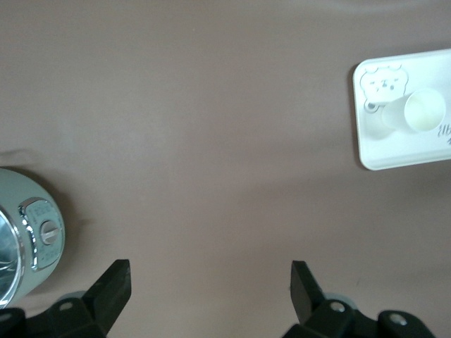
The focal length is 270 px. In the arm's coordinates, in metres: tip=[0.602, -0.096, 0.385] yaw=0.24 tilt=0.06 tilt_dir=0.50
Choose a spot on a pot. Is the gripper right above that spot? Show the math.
Pot: at (25, 236)
Going straight down, the gripper lands at: (211, 189)
Error right in the image: about -0.289 m
Error up in the image: about -0.049 m
Image right, in the arm's axes = (cos(yaw), sin(yaw)) = (cos(0.24), sin(0.24)) = (0.971, 0.238)
Image up, in the arm's axes = (-sin(yaw), cos(yaw)) = (-0.238, 0.971)
Move = error right * image right + error up * image up = -0.289 * (0.971, 0.238) + (-0.049) * (-0.238, 0.971) = (-0.269, -0.116) m
New position = tip + move = (0.602, -0.096) + (-0.269, -0.116) = (0.333, -0.212) m
Length of the move = sqrt((-0.269)^2 + (-0.116)^2) = 0.293 m
Lined up (within 0.02 m)? 0.293 >= 0.02, so no
